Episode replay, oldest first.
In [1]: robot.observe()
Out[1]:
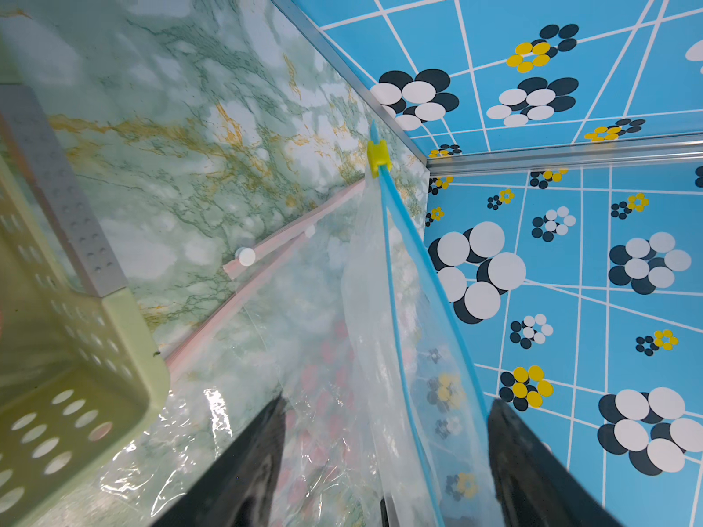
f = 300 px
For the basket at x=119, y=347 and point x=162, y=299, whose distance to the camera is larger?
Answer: point x=162, y=299
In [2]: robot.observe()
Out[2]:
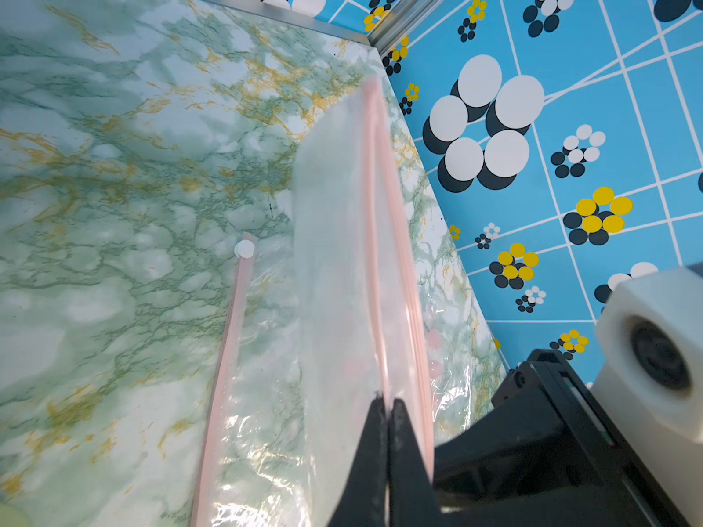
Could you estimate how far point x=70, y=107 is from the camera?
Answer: 22.9 centimetres
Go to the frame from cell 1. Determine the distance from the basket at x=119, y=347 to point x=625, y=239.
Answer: 73.4 centimetres
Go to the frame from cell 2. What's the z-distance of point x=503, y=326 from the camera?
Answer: 63.1 centimetres
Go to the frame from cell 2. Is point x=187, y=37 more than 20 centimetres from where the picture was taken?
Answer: yes
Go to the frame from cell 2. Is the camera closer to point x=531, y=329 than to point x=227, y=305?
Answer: no
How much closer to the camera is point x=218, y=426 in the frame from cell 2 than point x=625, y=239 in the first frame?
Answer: 26.7 centimetres
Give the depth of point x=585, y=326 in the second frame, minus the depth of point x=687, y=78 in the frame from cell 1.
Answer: 18.0 centimetres
